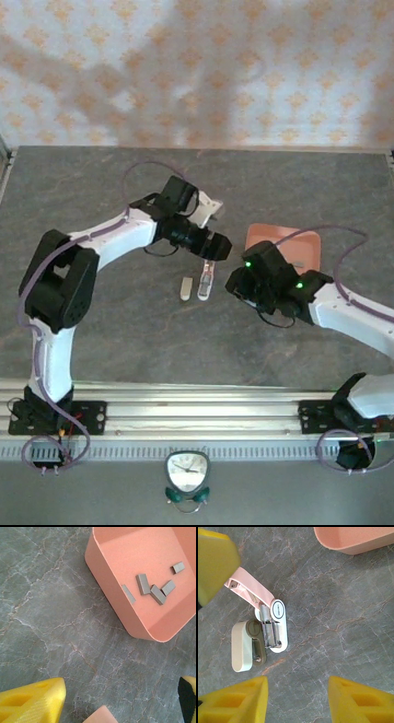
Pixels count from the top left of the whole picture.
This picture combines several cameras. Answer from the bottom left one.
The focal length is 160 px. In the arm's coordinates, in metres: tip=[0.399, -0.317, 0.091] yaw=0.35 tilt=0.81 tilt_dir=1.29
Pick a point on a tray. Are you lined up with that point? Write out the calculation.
Tray: at (104, 580)
Where the gripper would land if lowered vertically: (82, 672)
Offset right in the image ~ 0.012 m
Offset up in the image ~ 0.088 m
Image right, in the arm's axes = (cos(yaw), sin(yaw)) = (cos(0.35), sin(0.35)) = (0.939, 0.343)
Image up, in the arm's axes = (-sin(yaw), cos(yaw)) = (-0.343, 0.939)
Move = offset right * image right + offset up * image up = 0.012 * (0.939, 0.343) + 0.088 * (-0.343, 0.939) = (-0.019, 0.087) m
New position = tip + move = (0.399, -0.317) + (-0.019, 0.087) = (0.380, -0.230) m
Distance to move = sqrt((-0.019)**2 + 0.087**2) = 0.089 m
Lined up (within 0.02 m)? 0.089 >= 0.02, so no
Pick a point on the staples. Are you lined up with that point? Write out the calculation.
Staples: at (143, 583)
Where the gripper would land if lowered vertically: (82, 672)
Offset right in the image ~ 0.072 m
Offset up in the image ~ 0.104 m
Image right, in the arm's axes = (cos(yaw), sin(yaw)) = (cos(0.35), sin(0.35)) = (0.939, 0.343)
Image up, in the arm's axes = (-sin(yaw), cos(yaw)) = (-0.343, 0.939)
Move = offset right * image right + offset up * image up = 0.072 * (0.939, 0.343) + 0.104 * (-0.343, 0.939) = (0.032, 0.122) m
New position = tip + move = (0.399, -0.317) + (0.032, 0.122) = (0.431, -0.195) m
Distance to move = sqrt(0.032**2 + 0.122**2) = 0.126 m
Lined up (within 0.02 m)? 0.126 >= 0.02, so no
